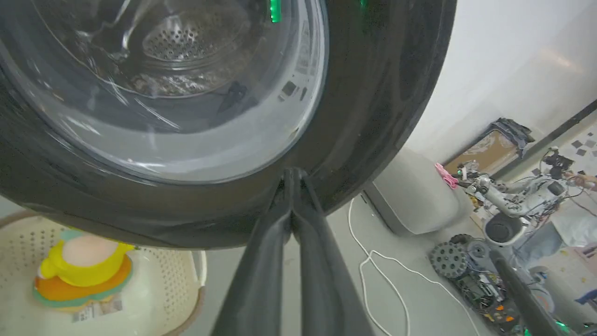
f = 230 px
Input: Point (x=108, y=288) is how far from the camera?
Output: approximately 39.8 cm
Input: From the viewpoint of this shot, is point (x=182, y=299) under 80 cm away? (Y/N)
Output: Y
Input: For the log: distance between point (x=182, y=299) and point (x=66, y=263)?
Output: approximately 20.8 cm
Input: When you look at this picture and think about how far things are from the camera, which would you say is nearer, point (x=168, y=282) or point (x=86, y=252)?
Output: point (x=86, y=252)
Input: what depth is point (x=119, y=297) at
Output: approximately 43.8 cm
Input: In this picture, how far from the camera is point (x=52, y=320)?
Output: approximately 35.7 cm
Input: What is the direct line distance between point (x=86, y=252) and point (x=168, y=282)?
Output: approximately 19.8 cm
